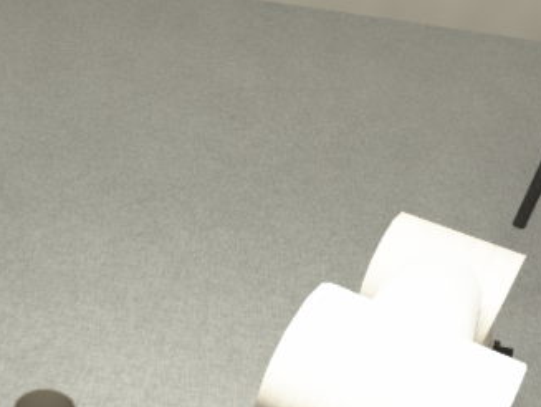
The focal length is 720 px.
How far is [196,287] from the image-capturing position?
50.48 inches

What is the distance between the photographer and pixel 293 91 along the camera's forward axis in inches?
96.25

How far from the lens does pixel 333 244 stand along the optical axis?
1.54m

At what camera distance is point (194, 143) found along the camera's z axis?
6.222ft

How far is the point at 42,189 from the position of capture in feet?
4.92
